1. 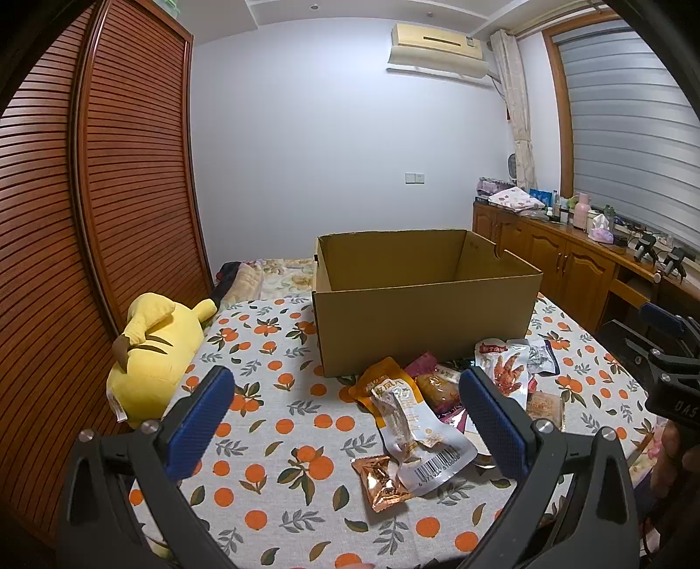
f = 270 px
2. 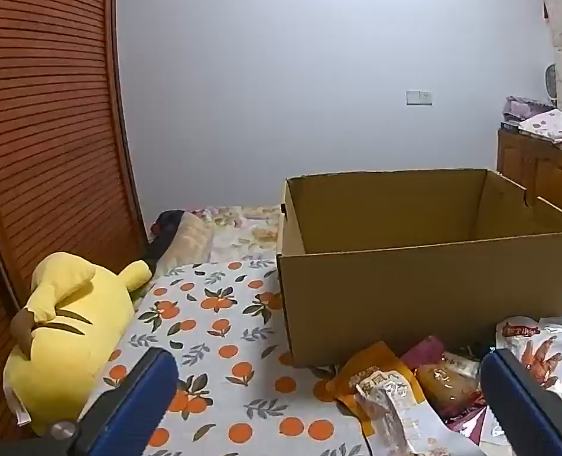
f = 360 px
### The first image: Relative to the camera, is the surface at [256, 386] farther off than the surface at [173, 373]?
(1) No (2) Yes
1

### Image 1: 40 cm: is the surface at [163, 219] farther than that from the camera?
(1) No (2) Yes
2

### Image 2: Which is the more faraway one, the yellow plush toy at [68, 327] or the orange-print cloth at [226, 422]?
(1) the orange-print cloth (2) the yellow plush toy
2

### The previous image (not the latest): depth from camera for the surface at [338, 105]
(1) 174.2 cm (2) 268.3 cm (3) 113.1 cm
1

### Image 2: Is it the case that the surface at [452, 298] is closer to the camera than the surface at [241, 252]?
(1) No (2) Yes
2

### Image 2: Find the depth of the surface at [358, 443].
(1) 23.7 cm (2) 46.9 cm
1

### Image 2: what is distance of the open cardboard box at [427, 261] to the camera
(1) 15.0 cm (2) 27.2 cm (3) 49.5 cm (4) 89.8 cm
2

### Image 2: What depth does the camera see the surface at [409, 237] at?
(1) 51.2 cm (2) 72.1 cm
1

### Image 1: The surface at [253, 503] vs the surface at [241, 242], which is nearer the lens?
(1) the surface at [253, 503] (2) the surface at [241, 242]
1

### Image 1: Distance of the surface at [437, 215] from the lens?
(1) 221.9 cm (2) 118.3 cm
1

